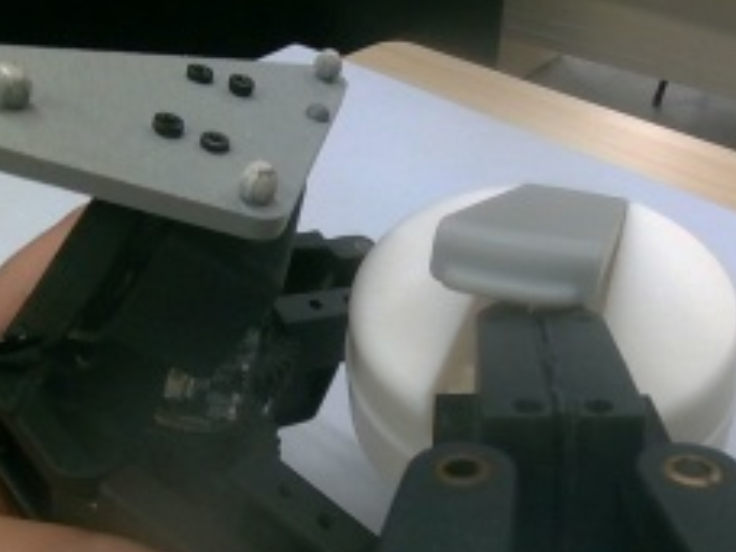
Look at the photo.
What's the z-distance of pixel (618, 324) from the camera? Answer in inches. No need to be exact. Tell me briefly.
The camera is separated from pixel (618, 324) by 5 in.
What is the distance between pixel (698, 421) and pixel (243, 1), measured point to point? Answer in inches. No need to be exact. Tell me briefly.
The 3D distance between pixel (698, 421) and pixel (243, 1) comes to 37 in.
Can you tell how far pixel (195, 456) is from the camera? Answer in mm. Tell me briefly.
The distance from the camera to pixel (195, 456) is 134 mm.
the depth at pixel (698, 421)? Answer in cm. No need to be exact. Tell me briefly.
Pixel (698, 421) has a depth from the camera of 10 cm.
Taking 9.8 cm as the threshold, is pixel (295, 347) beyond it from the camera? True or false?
true
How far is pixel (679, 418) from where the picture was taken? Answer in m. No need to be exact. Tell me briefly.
Seen from the camera, pixel (679, 418) lies at a depth of 0.10 m.
